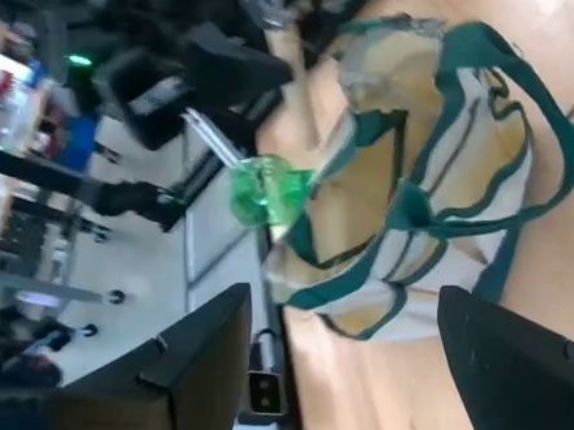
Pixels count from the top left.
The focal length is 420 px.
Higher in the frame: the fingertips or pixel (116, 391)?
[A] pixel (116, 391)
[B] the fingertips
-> B
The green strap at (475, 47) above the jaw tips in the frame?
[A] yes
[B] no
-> A
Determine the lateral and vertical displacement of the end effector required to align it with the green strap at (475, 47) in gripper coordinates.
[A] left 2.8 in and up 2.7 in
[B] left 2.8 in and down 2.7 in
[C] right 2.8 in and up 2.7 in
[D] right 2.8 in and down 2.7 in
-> C
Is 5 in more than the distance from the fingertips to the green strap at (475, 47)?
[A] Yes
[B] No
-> B
